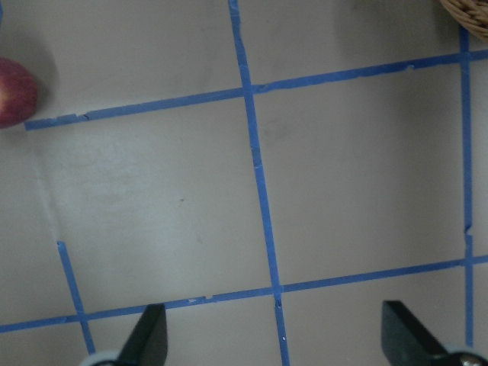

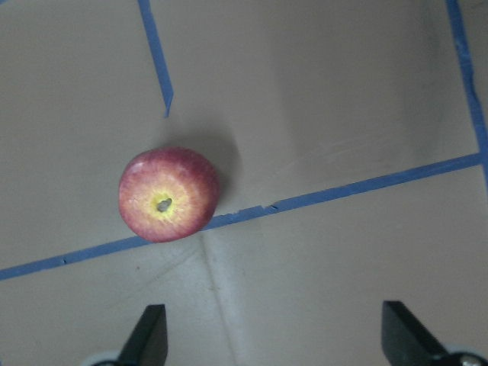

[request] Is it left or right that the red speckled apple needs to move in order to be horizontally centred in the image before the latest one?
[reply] right
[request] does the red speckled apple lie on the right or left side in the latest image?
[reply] left
